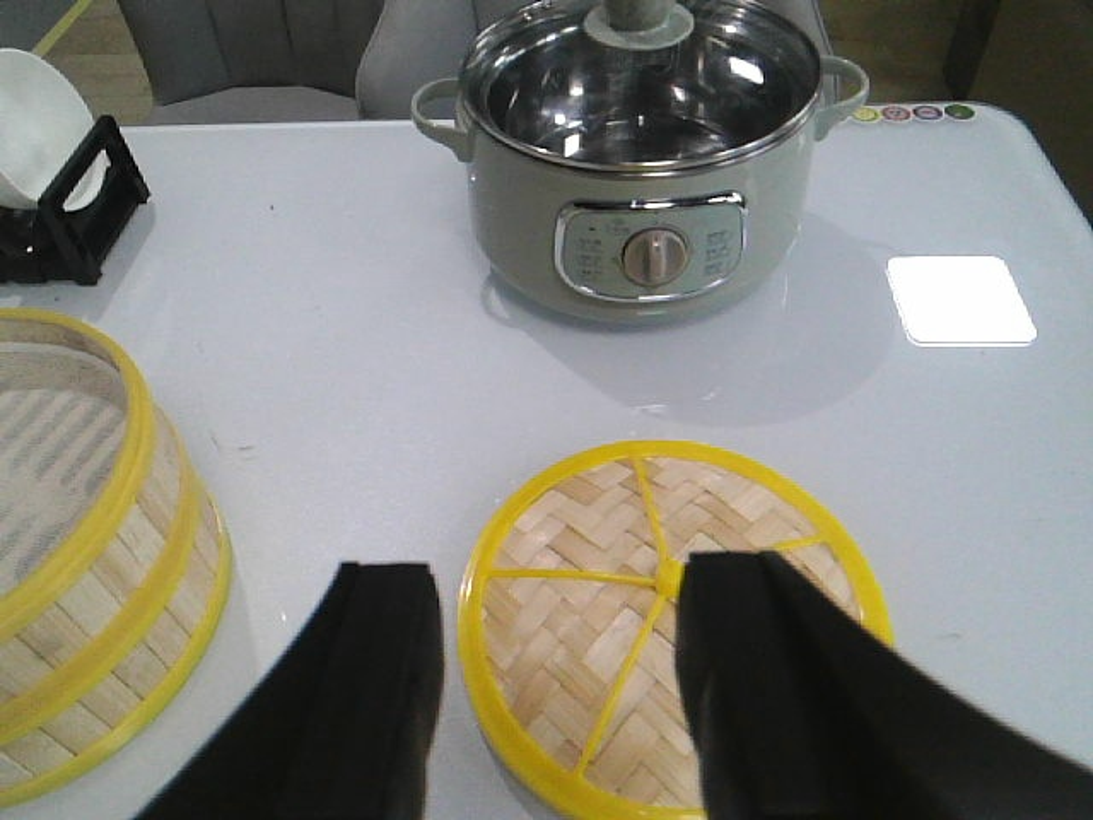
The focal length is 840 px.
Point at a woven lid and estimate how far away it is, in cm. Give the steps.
Location: (574, 571)
Edges: (500, 758), (789, 482)
Span in the image = √((789 − 500)² + (758 − 482)²) = 400 px
Actual span ≈ 22.1 cm
Depth = focal length × actual span ÷ span in the image = 840 × 22.1 ÷ 400 = 46.4 cm
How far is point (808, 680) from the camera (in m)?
0.088
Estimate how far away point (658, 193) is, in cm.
50.1
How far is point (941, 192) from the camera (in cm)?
70.2
